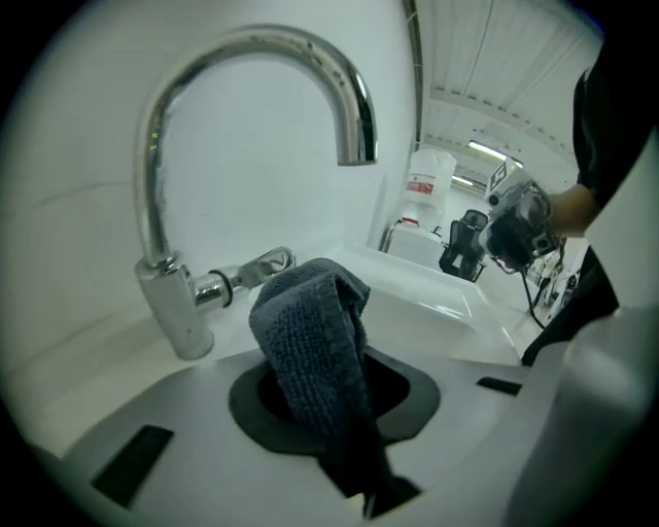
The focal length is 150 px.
Q1. From where this photo was taken, how far away is the point at 313,136? Give it in centimetres. Answer in a sentence.
A1. The camera is 27.4 cm from the point at 313,136.

Q2. Would you say the point at 340,180 is behind the point at 335,233, depth-wise, from the camera's view? Write 1 for yes and 0 for no.
A2. 0

Q3. Estimate the distance between the camera and the point at 424,165. Give it in centimetres. Answer in a sentence.
A3. Its depth is about 71.0 cm.

Q4. Give me the depth of the point at 236,308. Give it in centimetres. Answer in a sentence.
A4. The camera is 20.6 cm from the point at 236,308.

Q5. What's the camera depth reading for the point at 221,186? Give it in centimetres. Tell me briefly.
A5. Maybe 16.5 cm.

Q6. Check: the point at 217,240 nearer than 9 cm to camera? Write 1 for yes and 0 for no.
A6. 0

